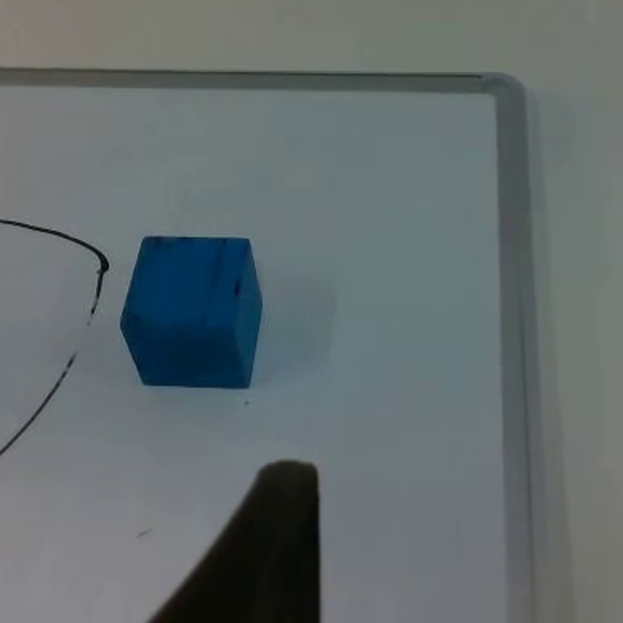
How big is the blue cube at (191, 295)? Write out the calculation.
Actual size ≈ 6.8 cm
Opposite edges: (189, 386), (193, 237)
Size in pixels = √((193 − 189)² + (386 − 237)²) = 149 px
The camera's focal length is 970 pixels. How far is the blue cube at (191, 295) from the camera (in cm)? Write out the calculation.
Depth = focal length × actual size ÷ size in pixels = 970 × 6.8 ÷ 149 = 44.3 cm
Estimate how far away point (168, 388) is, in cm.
44.9
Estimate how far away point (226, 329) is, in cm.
40.9
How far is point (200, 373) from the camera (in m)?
0.438
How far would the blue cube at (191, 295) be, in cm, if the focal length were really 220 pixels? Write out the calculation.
Depth = focal length × actual size ÷ size in pixels = 220 × 6.8 ÷ 149 = 10.0 cm
